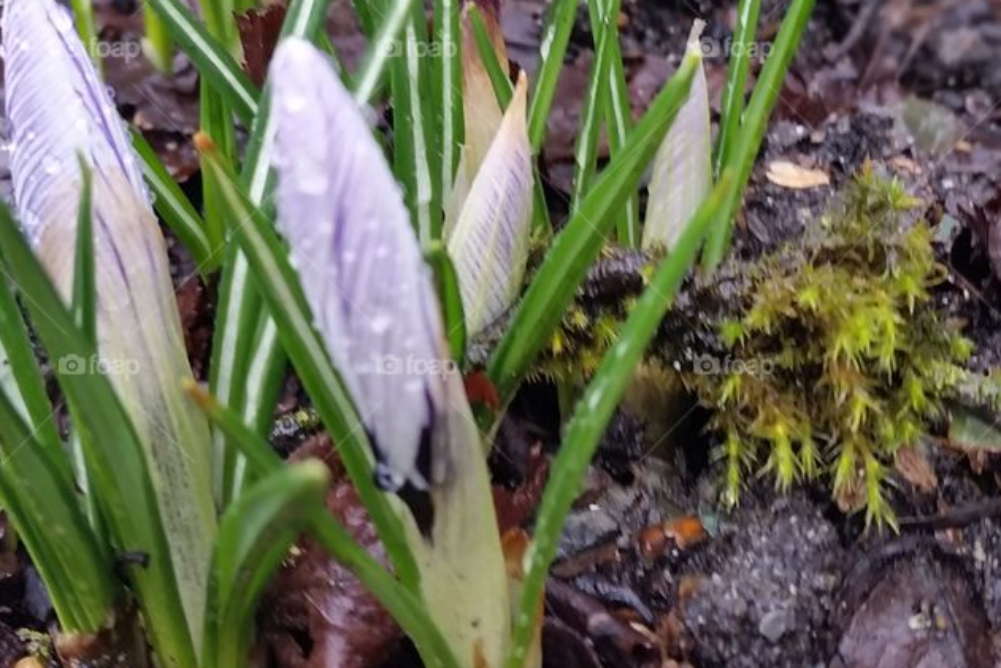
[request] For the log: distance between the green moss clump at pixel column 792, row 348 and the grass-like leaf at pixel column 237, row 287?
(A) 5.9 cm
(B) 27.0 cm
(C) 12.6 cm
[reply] (A) 5.9 cm
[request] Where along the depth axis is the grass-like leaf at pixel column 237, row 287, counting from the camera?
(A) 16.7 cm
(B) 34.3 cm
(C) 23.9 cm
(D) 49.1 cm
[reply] (C) 23.9 cm
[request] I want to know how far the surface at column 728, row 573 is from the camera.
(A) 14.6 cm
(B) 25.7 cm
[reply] (B) 25.7 cm
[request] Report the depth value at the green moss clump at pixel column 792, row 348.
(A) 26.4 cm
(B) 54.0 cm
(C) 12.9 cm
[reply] (A) 26.4 cm
